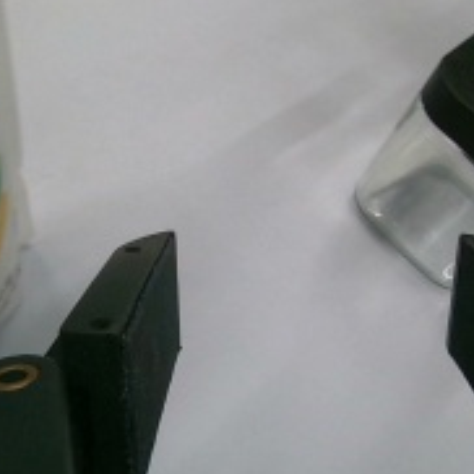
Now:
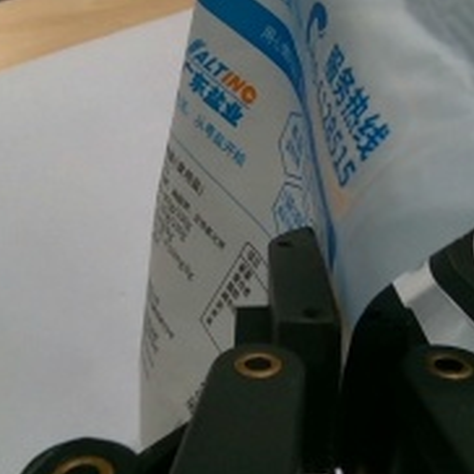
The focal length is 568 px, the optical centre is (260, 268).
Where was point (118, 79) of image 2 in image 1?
out of view
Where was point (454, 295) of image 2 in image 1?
[458, 136]
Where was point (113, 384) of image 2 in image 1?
[35, 281]
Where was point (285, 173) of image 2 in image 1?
out of view
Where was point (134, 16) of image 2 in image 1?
out of view
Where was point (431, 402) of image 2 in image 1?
on the gripper
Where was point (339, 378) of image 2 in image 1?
on the gripper
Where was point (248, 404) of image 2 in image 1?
on the gripper
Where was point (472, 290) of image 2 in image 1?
out of view
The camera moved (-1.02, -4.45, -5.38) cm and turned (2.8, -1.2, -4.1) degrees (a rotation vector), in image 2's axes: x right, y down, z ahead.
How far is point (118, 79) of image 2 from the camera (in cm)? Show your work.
Same point in image 1: out of view, so can't triangulate
Depth by eye ≈ 36.3 cm
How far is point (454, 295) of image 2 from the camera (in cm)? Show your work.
Same point in image 1: (458, 136)
Lens distortion: small
Corrected for the turn = (458, 136) rotated by (-2.8, 1.2, 4.1) degrees = (477, 179)
Parallax in y = 179 - 295 = -116 px
Pixels from centre = 179 - 268 = -89 px
Depth = (focal length · move down - pixels from centre · move ahead) / parallax = (568 · (-4.45) - (-89) · (-5.38)) / (-116) = (-2527.6 - 478.82) / (-116) = -3006.42 / (-116) = 25.9 cm
